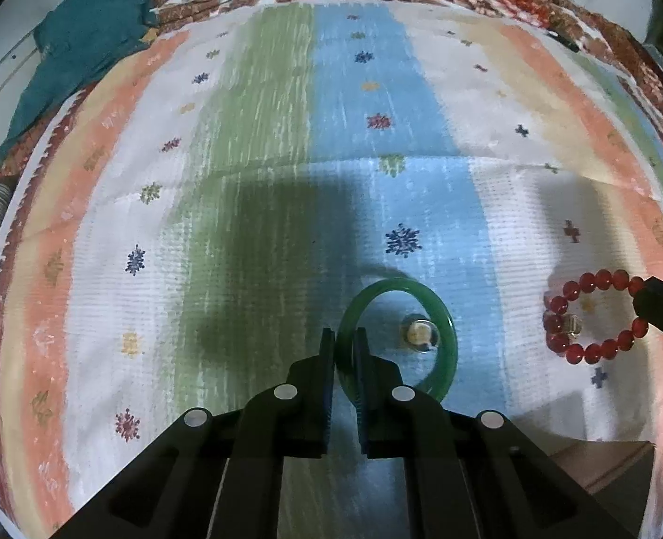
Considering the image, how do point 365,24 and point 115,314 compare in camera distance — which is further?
point 365,24

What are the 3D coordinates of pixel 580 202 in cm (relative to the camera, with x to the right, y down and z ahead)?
(21.4, -5.8, 17.5)

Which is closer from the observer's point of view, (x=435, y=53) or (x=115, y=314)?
(x=115, y=314)

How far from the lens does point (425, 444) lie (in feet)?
0.188

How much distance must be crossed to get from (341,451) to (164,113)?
34.2 centimetres

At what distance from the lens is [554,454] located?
0.119 meters

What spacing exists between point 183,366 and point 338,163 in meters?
0.171

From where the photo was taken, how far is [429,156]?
0.196 metres

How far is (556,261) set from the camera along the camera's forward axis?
0.529 ft

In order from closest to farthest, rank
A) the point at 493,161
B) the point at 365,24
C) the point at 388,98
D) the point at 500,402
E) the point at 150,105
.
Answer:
the point at 500,402, the point at 493,161, the point at 388,98, the point at 150,105, the point at 365,24

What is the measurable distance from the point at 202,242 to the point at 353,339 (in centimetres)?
12.5

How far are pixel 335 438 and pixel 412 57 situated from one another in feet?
1.194

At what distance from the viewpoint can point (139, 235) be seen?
184 millimetres

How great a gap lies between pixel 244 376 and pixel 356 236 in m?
0.107

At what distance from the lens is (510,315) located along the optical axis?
0.154m

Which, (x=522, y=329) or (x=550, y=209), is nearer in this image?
(x=522, y=329)

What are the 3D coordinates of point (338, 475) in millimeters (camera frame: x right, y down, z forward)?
(3, 112, 128)

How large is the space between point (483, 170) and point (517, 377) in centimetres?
15.0

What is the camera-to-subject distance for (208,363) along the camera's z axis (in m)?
0.152

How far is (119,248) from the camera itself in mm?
182

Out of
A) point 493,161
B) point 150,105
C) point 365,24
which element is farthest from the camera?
point 365,24

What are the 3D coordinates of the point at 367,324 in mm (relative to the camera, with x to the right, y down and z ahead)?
(20, 31, 160)

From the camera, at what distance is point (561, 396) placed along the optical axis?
13.2cm
